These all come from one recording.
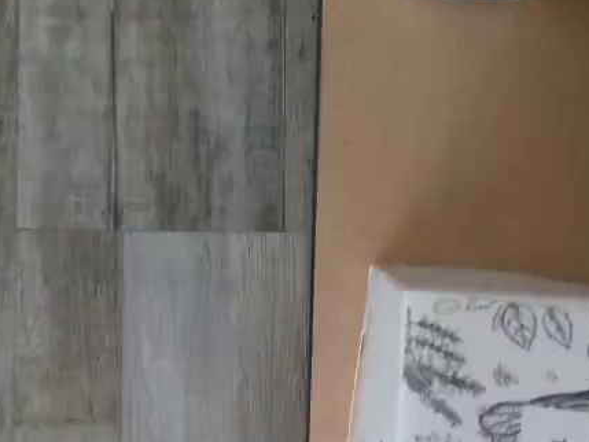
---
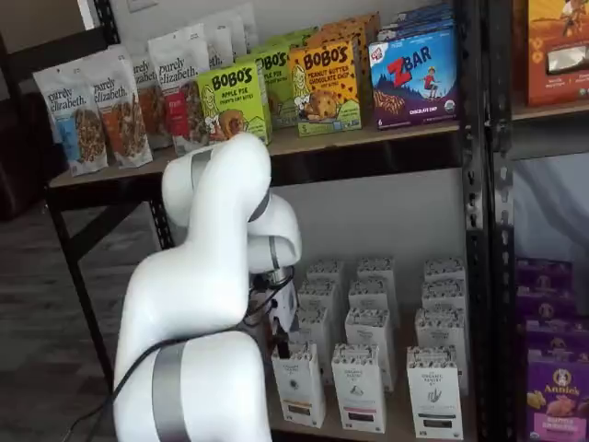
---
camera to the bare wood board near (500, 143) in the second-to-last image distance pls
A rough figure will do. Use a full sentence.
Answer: Along the camera's viewing axis, the bare wood board near (500, 143) in the second-to-last image is 14in out.
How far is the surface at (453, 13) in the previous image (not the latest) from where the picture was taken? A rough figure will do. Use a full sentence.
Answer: From where the picture was taken, the surface at (453, 13) in the previous image (not the latest) is about 14in away.
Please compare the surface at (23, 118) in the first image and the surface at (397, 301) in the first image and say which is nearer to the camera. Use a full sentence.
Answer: Between the surface at (23, 118) in the first image and the surface at (397, 301) in the first image, the lens is nearest to the surface at (397, 301) in the first image.
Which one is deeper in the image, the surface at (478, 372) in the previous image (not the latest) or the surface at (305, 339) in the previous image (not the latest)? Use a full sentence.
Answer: Checking the surface at (305, 339) in the previous image (not the latest) against the surface at (478, 372) in the previous image (not the latest), the farther from the camera turns out to be the surface at (305, 339) in the previous image (not the latest).
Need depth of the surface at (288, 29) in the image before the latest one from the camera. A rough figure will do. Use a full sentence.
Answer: Relative to the camera, the surface at (288, 29) in the image before the latest one sits at a depth of 17in.
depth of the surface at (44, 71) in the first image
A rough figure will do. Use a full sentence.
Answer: The camera depth at the surface at (44, 71) in the first image is 17in.
